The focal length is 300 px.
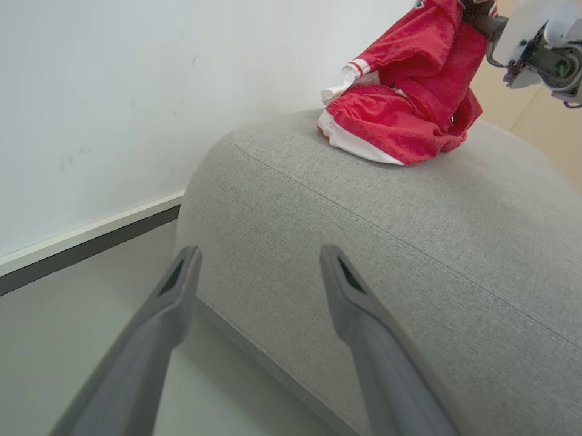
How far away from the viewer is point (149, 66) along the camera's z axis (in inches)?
17.64

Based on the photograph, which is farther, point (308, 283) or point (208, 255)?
point (208, 255)

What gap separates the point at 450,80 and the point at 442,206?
0.583ft

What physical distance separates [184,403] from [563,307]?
440mm

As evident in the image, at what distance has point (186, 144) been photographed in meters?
0.611

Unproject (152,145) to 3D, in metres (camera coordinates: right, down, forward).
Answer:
(-0.259, -0.138, 0.531)

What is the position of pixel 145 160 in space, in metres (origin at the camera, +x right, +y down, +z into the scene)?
(-0.276, -0.110, 0.536)

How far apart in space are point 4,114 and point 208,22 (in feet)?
1.154

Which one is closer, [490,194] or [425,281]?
[425,281]

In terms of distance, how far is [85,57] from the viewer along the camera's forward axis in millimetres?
360

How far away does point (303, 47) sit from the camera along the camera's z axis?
78.9cm

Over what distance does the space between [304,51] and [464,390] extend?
80.9 centimetres

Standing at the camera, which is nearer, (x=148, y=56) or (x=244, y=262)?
(x=244, y=262)

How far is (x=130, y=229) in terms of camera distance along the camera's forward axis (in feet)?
1.911

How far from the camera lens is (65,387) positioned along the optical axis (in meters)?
0.346

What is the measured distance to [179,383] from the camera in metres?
0.409

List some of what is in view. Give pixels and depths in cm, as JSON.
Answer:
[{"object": "wall", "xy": [46, 91], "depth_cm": 33.8}, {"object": "clothing", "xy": [398, 114], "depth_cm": 37.3}]

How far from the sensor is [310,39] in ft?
2.613
